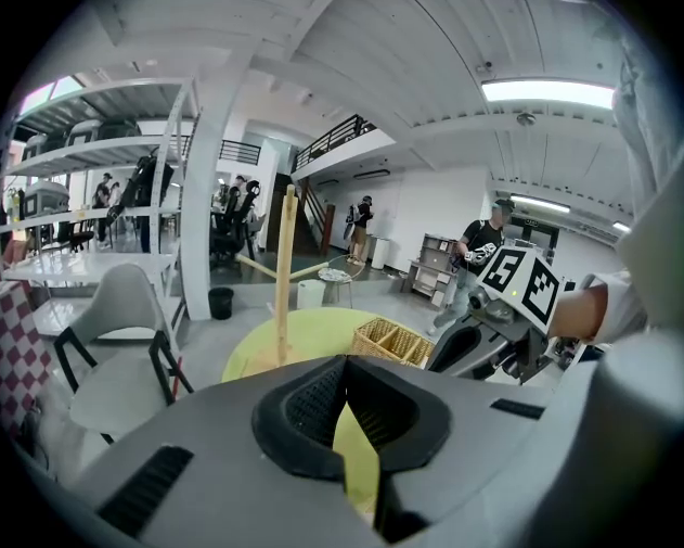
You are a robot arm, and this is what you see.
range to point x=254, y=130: 4.88 m.
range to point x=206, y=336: 1.16 m.
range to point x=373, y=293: 2.93 m.
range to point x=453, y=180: 2.60 m.
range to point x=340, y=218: 5.37 m.
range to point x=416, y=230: 3.37 m.
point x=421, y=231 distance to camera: 3.28 m.
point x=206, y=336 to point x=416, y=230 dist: 3.91 m.
